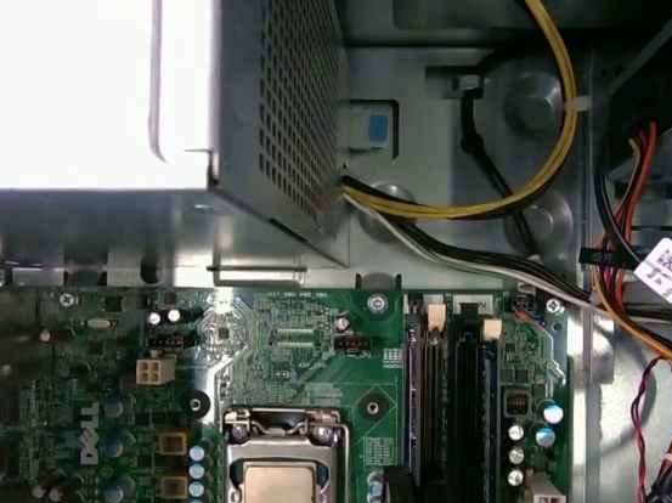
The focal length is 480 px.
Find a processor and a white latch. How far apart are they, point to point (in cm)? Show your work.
Processor: at (276, 498), depth ≈ 19.5 cm
White latch: at (490, 328), depth ≈ 17.8 cm
Offset in the image plane ≈ 10.9 cm
Depth offset = 19.5 - 17.8 = 1.7 cm
Distance = √(offset in the image plane² + depth offset²) = √(10.9² + 1.7²) = 11.0 cm
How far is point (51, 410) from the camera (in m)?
0.204
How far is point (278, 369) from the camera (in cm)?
20.2
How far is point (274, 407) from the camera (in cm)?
19.8
